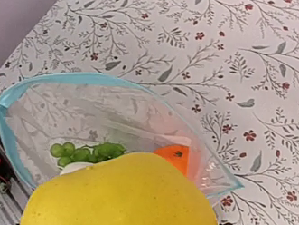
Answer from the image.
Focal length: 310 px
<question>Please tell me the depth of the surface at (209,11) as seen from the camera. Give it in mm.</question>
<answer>around 532 mm</answer>
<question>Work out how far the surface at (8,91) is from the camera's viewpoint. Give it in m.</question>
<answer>around 0.238 m</answer>
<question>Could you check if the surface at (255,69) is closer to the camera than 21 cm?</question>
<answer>no</answer>
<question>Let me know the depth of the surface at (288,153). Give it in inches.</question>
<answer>around 15.5 in</answer>
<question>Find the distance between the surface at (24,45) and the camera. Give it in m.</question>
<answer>around 0.690 m</answer>
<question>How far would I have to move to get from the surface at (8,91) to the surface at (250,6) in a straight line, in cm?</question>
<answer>around 43.6 cm</answer>
